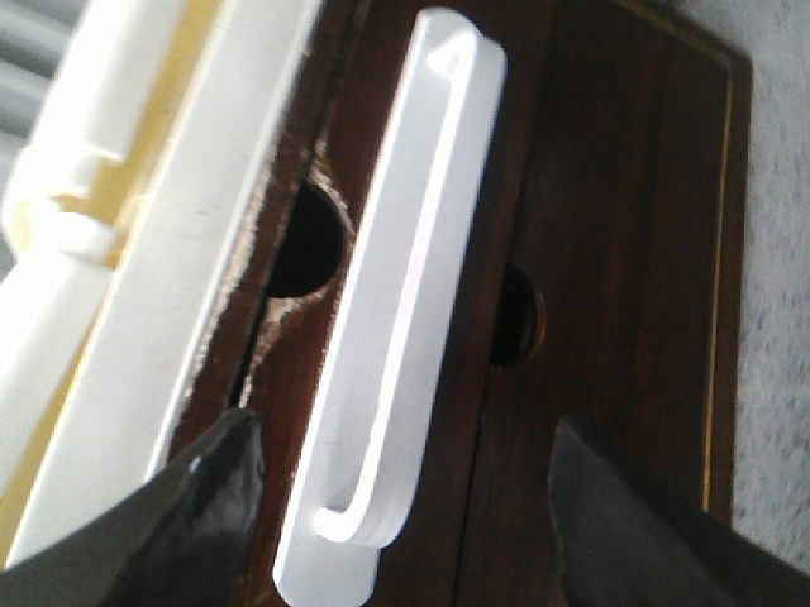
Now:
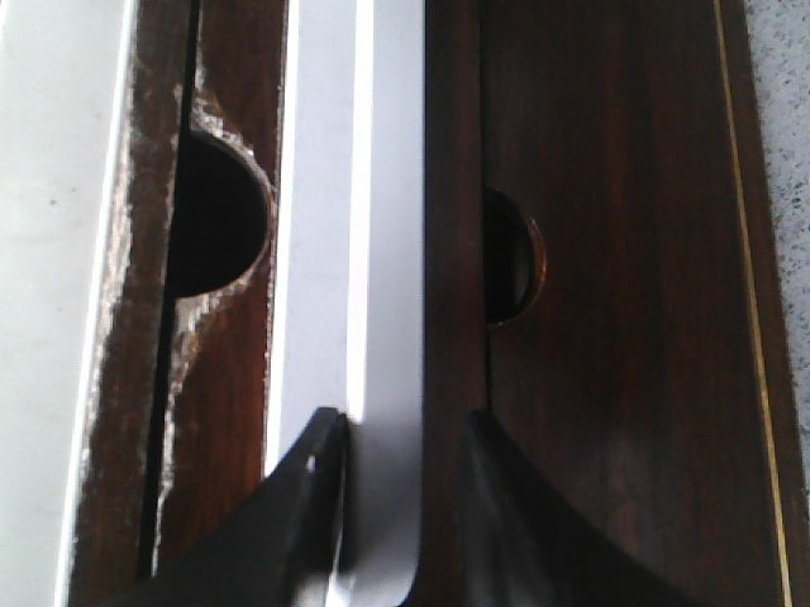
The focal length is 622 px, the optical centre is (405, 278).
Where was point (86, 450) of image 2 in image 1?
[189, 390]
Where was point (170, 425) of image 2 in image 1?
[248, 385]
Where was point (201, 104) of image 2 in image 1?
[319, 165]
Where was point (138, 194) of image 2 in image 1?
[263, 219]
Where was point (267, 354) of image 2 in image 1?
[324, 351]
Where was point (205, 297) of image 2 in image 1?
[290, 301]
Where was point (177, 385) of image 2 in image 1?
[259, 358]
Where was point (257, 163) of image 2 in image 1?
[347, 214]
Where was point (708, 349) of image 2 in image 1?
[664, 429]
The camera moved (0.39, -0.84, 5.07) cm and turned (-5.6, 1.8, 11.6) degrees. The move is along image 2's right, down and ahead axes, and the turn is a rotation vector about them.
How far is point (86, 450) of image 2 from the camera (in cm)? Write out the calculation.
Match in image 1: (189, 390)
Lens distortion: small
Without the rotation = (189, 390) rotated by (5.6, -1.8, -11.6) degrees = (191, 372)
Shift in x = 191 − 86 = 105 px
Pixels from centre = 191 − 405 = -214 px
Depth = (focal length × move right − pixels from centre × move ahead) / shift = (622 × 0.39 − (-214) × 5.07) / 105 = (242.58 − (-1084.98)) / 105 = 1327.56 / 105 = 12.6 cm
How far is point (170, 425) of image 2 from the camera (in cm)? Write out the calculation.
Match in image 1: (248, 385)
Lens distortion: small
Without the rotation = (248, 385) rotated by (5.6, -1.8, -11.6) degrees = (248, 355)
Shift in x = 248 − 170 = 78 px
Pixels from centre = 248 − 405 = -157 px
Depth = (focal length × move right − pixels from centre × move ahead) / shift = (622 × 0.39 − (-157) × 5.07) / 78 = (242.58 − (-795.99)) / 78 = 1038.57 / 78 = 13.3 cm
